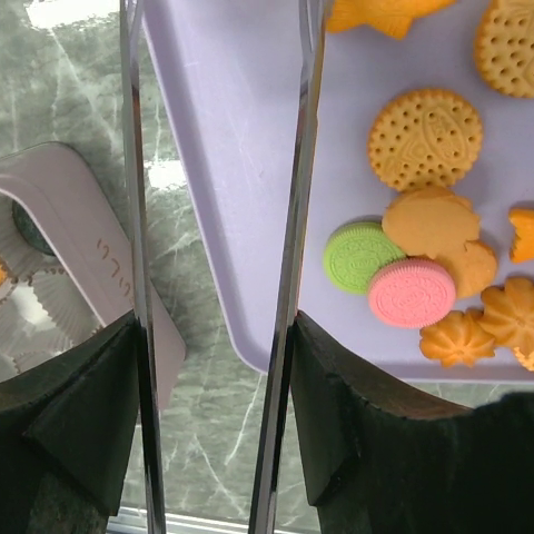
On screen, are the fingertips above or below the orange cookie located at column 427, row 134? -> The fingertips appear below the orange cookie located at column 427, row 134 in the photo.
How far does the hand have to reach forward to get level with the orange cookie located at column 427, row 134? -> 8.2 cm or so.
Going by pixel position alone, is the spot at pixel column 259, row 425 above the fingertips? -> No.
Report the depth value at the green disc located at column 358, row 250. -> The depth is 23.1 cm.
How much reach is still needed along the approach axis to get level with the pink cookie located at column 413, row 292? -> 5.5 cm.
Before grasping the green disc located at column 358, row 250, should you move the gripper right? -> Yes
